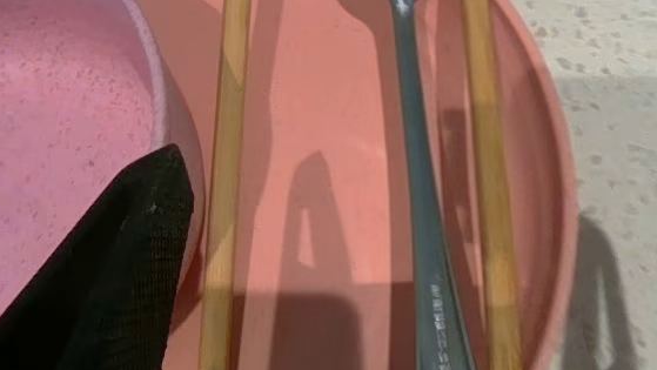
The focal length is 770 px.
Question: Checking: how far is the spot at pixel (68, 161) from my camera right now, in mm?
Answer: Approximately 209mm.

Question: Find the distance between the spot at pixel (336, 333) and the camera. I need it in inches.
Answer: I'd say 7.4in.

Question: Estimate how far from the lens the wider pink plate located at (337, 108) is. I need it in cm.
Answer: The depth is 21.0cm.

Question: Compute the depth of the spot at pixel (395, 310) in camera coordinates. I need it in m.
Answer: Approximately 0.189m.

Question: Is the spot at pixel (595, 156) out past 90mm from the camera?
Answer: Yes.

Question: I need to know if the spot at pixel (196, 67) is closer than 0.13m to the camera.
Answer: No.

